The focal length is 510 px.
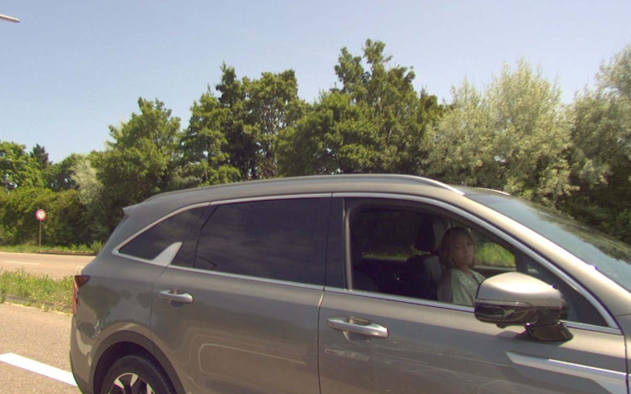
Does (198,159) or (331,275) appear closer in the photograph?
(331,275)

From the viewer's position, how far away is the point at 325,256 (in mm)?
3876

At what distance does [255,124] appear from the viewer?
29.9 meters

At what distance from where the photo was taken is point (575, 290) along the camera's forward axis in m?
3.11

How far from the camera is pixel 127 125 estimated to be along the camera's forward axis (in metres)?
33.1

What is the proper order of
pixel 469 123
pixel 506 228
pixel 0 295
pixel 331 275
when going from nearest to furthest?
1. pixel 506 228
2. pixel 331 275
3. pixel 0 295
4. pixel 469 123

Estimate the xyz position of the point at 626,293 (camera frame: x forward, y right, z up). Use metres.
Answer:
(2.99, 1.66, -0.51)

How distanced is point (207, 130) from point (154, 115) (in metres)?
3.18

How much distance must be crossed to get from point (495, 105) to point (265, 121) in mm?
16730

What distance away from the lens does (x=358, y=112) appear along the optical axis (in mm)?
23338

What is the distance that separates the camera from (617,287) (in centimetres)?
296

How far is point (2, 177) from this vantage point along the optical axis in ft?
239

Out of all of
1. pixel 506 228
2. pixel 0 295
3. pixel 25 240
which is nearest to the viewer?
pixel 506 228

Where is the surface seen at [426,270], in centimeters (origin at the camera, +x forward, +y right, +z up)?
(300, 62, -41)

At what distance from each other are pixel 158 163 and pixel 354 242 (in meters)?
26.6

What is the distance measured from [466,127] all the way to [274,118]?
12341mm

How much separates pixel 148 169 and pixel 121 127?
7.51 metres

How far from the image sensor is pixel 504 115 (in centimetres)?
2253

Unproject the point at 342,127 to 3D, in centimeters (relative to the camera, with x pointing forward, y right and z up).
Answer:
(2268, 110, 292)

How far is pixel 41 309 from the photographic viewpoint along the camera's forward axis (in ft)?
29.0

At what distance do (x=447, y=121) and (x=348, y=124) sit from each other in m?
4.05

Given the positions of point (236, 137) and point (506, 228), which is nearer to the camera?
point (506, 228)

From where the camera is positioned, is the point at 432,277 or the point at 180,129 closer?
the point at 432,277
